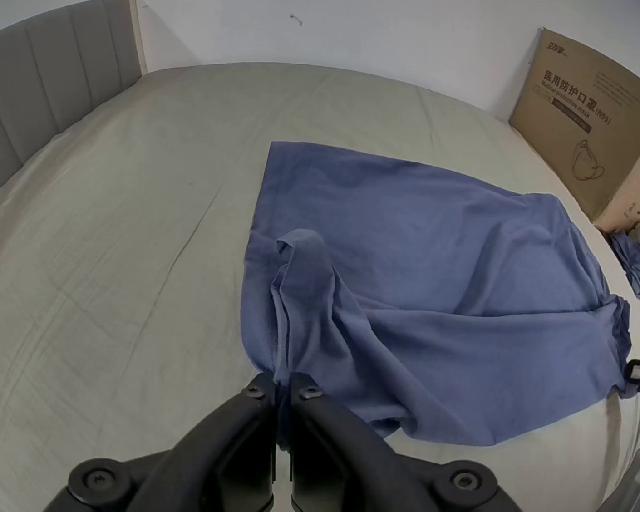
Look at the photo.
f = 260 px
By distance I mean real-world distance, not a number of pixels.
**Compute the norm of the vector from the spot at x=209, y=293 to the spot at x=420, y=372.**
6.8 in

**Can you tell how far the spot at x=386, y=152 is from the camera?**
14.6 in

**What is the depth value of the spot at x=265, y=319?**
6.7 in

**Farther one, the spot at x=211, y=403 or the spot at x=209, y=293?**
The spot at x=209, y=293

